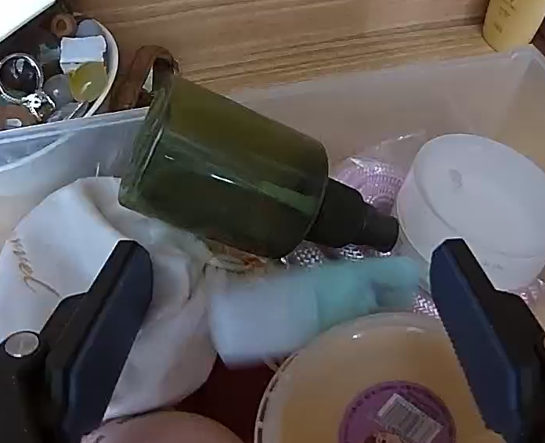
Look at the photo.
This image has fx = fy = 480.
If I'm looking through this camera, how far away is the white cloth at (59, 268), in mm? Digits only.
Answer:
122
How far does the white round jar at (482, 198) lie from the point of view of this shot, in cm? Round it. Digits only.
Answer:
16
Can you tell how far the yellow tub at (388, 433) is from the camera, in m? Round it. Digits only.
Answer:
0.11
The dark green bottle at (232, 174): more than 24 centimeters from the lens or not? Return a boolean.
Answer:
false
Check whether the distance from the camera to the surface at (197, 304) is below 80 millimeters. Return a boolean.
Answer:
false
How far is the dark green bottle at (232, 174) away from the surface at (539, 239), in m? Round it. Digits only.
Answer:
0.11
